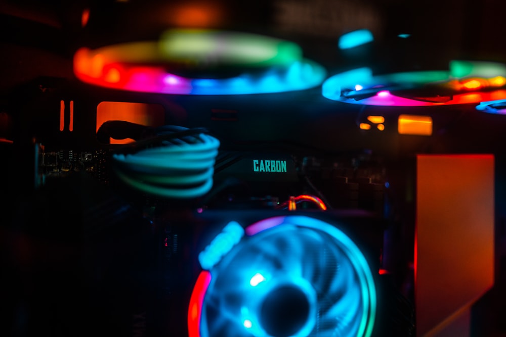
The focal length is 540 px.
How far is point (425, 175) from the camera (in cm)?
31.1
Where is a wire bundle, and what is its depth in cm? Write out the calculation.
Pixel: (171, 163)
Edges: (116, 174), (216, 154)
Span in the image = √((216 − 116)² + (174 − 154)²) = 102 px
Real span ≈ 4.7 cm
Distance = focal length × real span / span in the image = 540 × 4.7 / 102 = 24.9 cm
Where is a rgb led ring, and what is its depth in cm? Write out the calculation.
Pixel: (199, 54)
Edges: (75, 64), (324, 70)
Span in the image = √((324 − 75)² + (70 − 64)²) = 249 px
Real span ≈ 12.2 cm
Distance = focal length × real span / span in the image = 540 × 12.2 / 249 = 26.5 cm
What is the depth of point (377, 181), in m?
0.335
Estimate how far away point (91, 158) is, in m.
0.303
